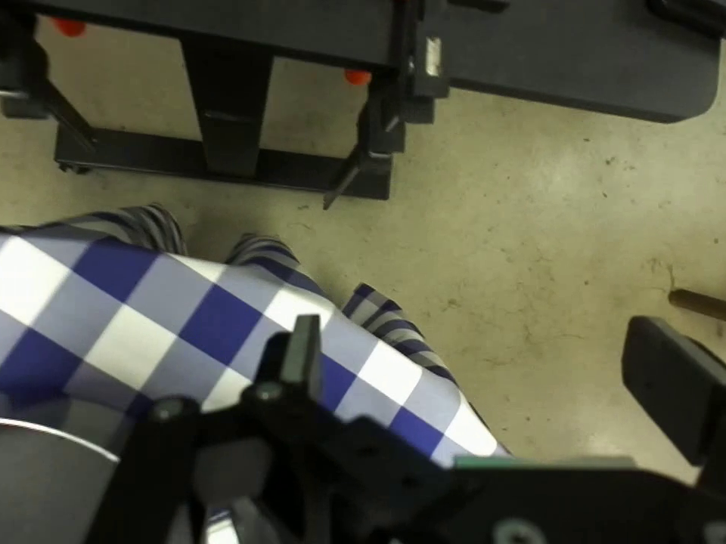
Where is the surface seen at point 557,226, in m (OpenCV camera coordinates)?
(0.458, -0.108, 1.305)

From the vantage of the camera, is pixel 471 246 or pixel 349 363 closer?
pixel 349 363

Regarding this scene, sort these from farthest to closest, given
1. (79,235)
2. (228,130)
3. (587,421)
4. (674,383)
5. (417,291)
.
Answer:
(587,421), (417,291), (228,130), (79,235), (674,383)

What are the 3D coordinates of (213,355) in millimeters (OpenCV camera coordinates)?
(-109, 61, 404)

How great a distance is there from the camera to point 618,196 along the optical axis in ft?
4.37

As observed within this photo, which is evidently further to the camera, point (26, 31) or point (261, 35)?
point (26, 31)

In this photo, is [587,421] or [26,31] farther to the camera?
[587,421]

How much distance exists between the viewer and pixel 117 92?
109.1 centimetres

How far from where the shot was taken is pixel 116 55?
1088 mm

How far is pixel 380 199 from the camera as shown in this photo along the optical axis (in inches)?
45.58

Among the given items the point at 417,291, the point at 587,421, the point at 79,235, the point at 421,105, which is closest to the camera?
the point at 421,105

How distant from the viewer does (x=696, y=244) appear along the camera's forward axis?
4.521 feet

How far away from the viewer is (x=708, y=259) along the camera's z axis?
4.549ft

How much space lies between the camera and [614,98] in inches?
12.41

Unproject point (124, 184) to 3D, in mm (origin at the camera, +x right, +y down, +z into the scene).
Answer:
(-483, -177, 1127)

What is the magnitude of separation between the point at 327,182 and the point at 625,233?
746 mm

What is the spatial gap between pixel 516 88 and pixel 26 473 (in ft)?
1.26

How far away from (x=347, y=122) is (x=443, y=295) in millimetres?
436

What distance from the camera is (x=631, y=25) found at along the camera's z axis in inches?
12.44

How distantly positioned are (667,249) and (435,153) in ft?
2.09

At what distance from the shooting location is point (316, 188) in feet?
3.63

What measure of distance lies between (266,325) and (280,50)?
203mm

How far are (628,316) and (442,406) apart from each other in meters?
1.10
